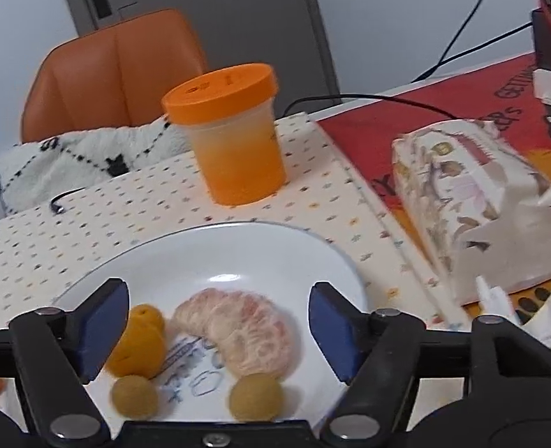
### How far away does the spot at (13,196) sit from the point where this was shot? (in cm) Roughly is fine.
88 cm.

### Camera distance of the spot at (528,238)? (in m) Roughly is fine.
0.24 m.

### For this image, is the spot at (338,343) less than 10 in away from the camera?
Yes.

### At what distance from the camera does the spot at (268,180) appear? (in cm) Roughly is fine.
43 cm.

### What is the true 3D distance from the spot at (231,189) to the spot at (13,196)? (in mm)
673 mm.

